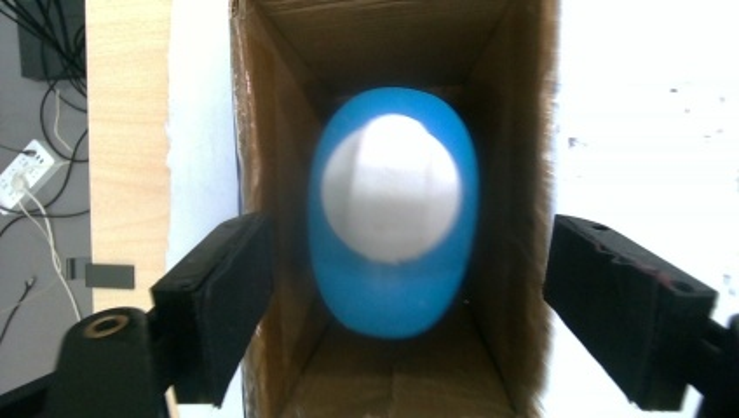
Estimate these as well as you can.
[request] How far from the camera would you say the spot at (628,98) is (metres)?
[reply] Somewhere near 0.265 m.
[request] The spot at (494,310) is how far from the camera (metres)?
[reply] Depth: 0.156 m.
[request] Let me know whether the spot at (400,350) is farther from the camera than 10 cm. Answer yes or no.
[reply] Yes.
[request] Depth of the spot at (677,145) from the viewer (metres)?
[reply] I'd say 0.263 m.
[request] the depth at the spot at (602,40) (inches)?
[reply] Roughly 10.4 in.
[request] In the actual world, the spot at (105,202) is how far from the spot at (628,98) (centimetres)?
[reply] Roughly 42.2 cm.
